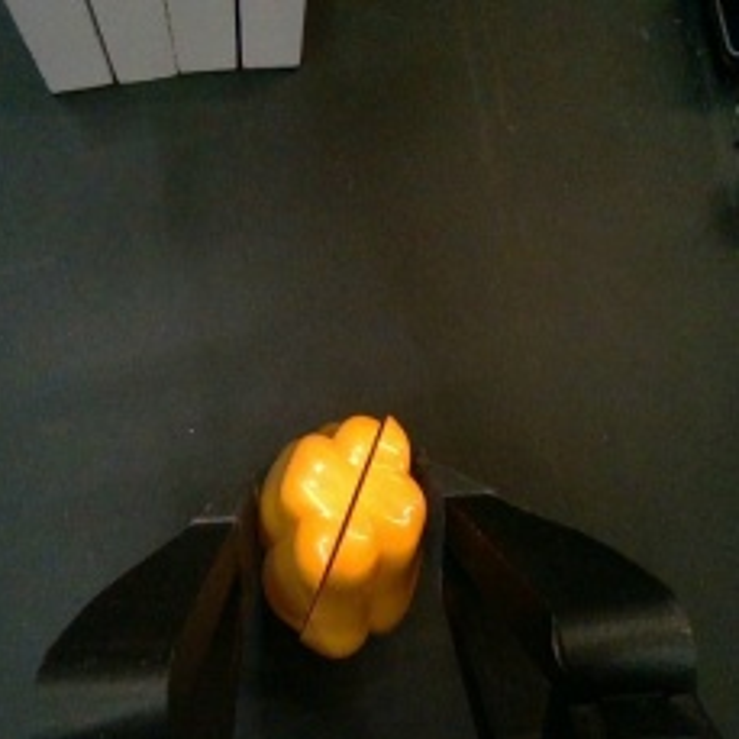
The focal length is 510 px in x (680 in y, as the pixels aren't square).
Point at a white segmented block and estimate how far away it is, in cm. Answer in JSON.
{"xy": [59, 37], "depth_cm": 16.2}
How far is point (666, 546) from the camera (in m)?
0.188
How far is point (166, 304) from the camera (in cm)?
17.6
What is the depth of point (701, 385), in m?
0.195
